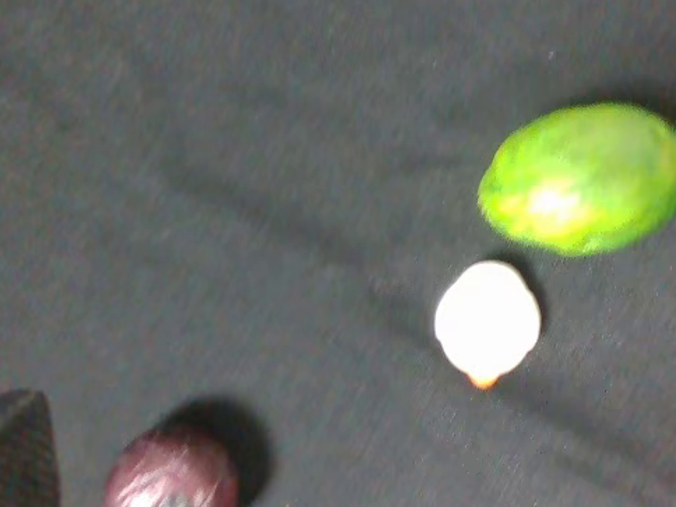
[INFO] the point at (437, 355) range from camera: 407mm.
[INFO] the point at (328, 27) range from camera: 414mm.
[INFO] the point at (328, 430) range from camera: 415mm.
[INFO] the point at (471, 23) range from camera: 404mm.
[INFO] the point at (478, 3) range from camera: 403mm.
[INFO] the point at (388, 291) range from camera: 408mm.
